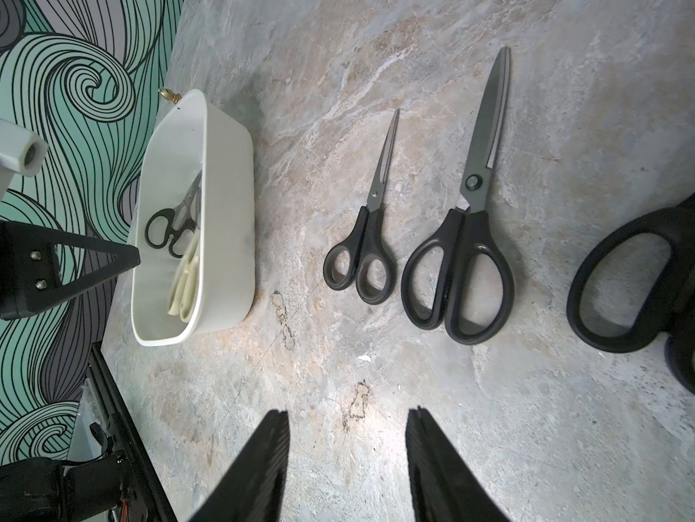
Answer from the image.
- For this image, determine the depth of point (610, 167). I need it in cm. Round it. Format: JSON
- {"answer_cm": 15}
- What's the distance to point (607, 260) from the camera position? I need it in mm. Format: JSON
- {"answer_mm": 143}
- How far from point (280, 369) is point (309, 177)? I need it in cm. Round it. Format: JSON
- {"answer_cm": 17}
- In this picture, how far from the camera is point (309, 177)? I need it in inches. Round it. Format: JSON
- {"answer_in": 11}
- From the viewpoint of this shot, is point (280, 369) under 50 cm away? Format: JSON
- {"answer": true}
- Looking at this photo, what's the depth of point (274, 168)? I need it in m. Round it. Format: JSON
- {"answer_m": 0.31}
